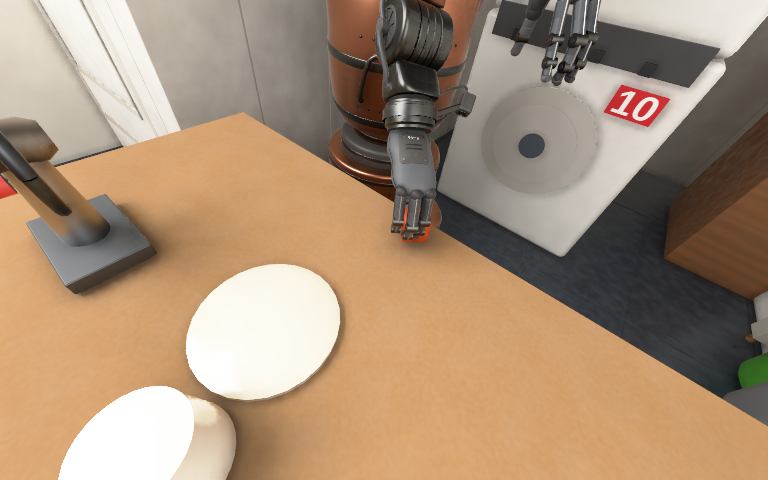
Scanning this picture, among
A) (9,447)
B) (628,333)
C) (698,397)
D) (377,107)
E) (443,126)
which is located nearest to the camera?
(9,447)

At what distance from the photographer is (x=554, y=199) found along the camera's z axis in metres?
1.27

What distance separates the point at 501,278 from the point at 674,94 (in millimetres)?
1019

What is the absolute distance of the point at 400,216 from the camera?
13.54 inches

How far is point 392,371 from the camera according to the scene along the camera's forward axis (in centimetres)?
28.6

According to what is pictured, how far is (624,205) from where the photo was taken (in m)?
1.79

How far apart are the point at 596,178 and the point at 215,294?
1338 millimetres

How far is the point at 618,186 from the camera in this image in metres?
1.10

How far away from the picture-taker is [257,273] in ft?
1.10

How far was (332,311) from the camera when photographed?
0.31m

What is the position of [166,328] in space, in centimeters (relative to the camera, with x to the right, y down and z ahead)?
(-22.0, 8.9, 29.1)

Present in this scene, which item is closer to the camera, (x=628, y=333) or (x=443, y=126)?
(x=628, y=333)

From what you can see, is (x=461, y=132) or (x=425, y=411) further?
(x=461, y=132)

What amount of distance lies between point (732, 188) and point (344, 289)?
6.219 feet

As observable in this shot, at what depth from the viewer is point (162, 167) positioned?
1.522ft

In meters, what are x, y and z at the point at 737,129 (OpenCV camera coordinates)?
(2.124, -0.664, 1.733)

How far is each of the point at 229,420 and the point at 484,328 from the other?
0.26 m

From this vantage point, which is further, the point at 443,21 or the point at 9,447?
the point at 443,21

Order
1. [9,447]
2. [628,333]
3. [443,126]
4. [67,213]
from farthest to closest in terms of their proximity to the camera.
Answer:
1. [443,126]
2. [628,333]
3. [67,213]
4. [9,447]

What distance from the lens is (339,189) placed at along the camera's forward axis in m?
0.47

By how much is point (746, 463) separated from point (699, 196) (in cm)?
191.2

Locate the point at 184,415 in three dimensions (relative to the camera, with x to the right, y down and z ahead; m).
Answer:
(-0.128, 0.112, 0.184)

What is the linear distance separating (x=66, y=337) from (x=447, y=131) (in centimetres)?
227.8
